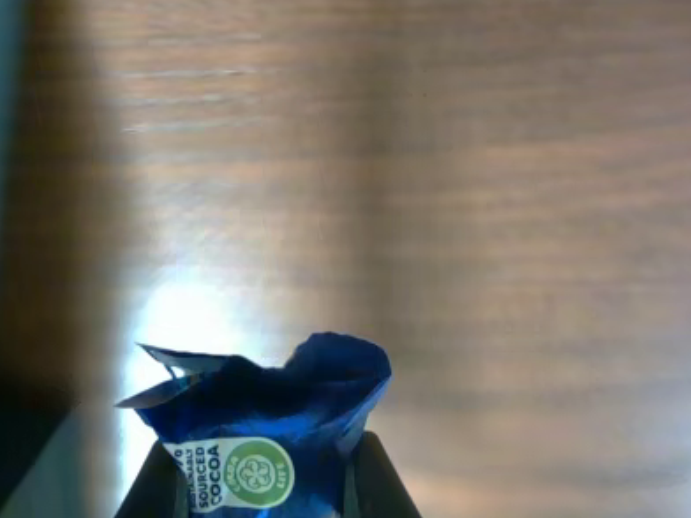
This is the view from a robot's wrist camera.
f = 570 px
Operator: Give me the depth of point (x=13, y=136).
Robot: 6.3 inches.
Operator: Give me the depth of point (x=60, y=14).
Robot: 6.0 inches.
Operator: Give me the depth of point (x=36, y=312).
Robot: 6.9 inches.
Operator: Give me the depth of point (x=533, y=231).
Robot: 7.3 inches.
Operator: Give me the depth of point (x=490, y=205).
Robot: 7.2 inches.
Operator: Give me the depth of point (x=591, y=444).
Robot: 8.2 inches.
